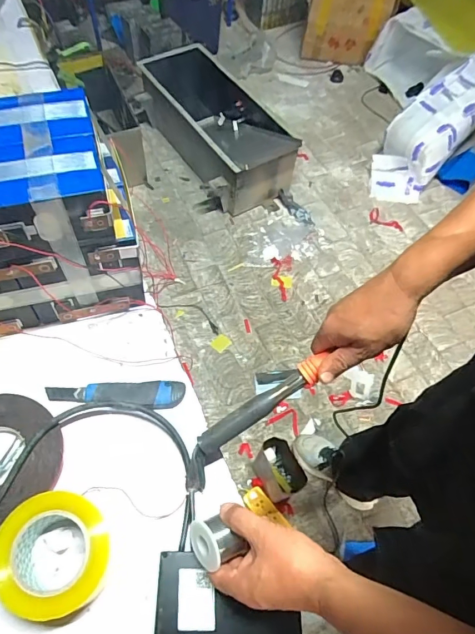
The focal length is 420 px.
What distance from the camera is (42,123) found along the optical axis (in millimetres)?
523

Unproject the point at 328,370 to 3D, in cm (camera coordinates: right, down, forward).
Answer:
(10.1, 6.2, 47.9)

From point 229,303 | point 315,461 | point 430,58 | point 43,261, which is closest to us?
point 43,261

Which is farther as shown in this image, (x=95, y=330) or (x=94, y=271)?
(x=95, y=330)

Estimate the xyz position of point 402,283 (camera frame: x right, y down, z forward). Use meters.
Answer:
(0.157, -0.030, 0.421)

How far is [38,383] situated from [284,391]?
34.6cm

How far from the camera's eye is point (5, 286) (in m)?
0.546

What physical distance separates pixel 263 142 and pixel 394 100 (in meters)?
0.853

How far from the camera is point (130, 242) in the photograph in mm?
550

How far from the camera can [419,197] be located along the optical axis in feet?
6.291

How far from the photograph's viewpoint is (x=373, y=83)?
7.638 ft

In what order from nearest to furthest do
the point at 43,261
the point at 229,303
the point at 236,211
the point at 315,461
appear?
the point at 43,261
the point at 315,461
the point at 229,303
the point at 236,211

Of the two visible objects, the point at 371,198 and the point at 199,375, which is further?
the point at 371,198

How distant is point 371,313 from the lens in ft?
1.430

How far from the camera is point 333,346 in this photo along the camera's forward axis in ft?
1.580

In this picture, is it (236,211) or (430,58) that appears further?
(430,58)

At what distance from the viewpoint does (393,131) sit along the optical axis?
183.2 cm

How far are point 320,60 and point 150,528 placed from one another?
263.1 centimetres

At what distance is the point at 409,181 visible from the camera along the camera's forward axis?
187.5 cm

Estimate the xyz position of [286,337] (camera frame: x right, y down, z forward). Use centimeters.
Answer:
(17.1, 7.9, 150.6)

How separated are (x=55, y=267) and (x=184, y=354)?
917mm

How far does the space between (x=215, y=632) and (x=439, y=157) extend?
1.837 meters

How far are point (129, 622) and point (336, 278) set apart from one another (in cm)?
140.8
